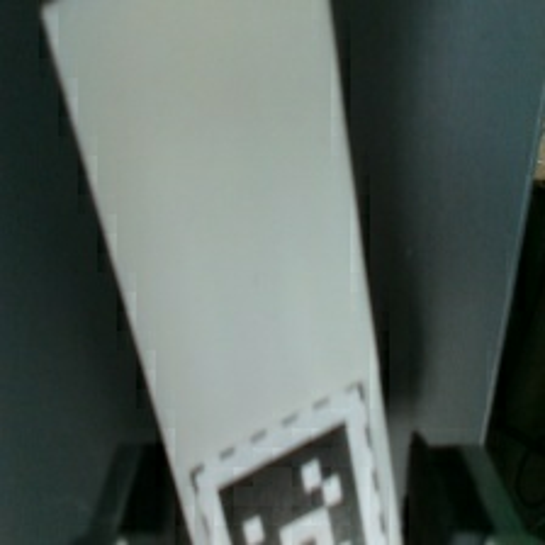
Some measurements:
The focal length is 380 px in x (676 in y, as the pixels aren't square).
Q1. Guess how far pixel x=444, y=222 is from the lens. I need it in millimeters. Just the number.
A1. 83

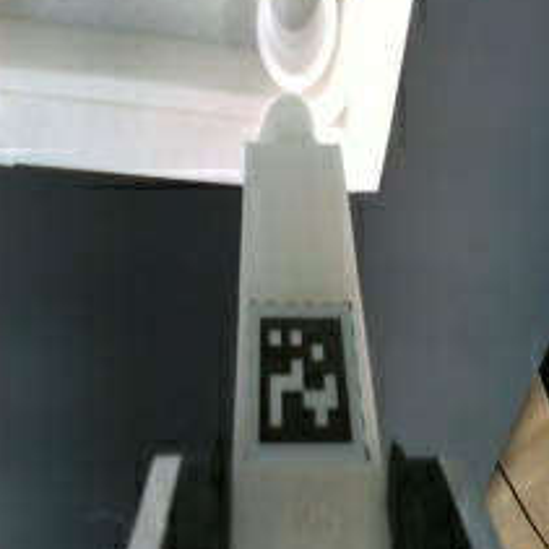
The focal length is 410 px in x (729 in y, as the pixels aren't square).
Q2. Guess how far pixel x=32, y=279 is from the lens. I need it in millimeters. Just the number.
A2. 256

